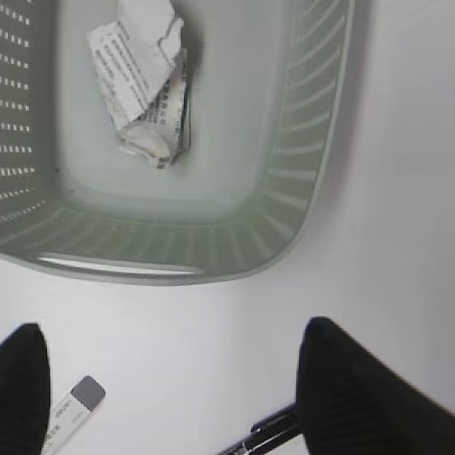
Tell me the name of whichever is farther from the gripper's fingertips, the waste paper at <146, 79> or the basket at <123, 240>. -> the waste paper
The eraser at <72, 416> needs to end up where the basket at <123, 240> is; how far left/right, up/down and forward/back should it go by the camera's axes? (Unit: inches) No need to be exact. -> right 1 in, then up 4 in, then back 2 in
